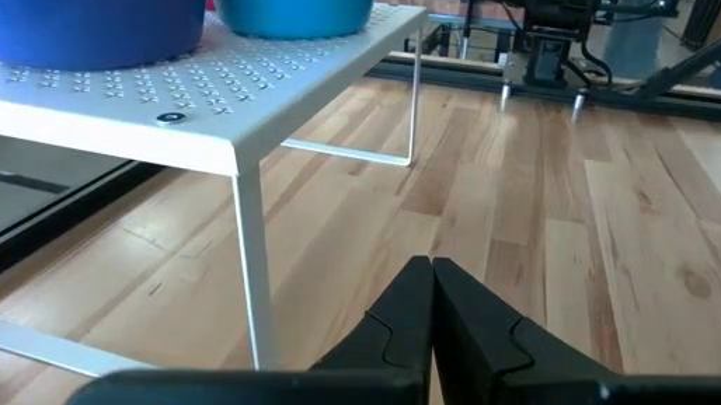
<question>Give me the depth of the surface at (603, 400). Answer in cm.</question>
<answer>3.6 cm from the camera.</answer>
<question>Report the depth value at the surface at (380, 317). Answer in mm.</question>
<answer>73 mm or so.</answer>
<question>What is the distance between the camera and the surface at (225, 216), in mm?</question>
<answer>It's about 377 mm away.</answer>
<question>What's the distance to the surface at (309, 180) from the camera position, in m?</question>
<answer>The depth is 0.427 m.</answer>
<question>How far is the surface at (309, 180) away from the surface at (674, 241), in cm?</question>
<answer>I get 31.8 cm.</answer>
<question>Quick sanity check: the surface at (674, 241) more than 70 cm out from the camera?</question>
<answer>No.</answer>
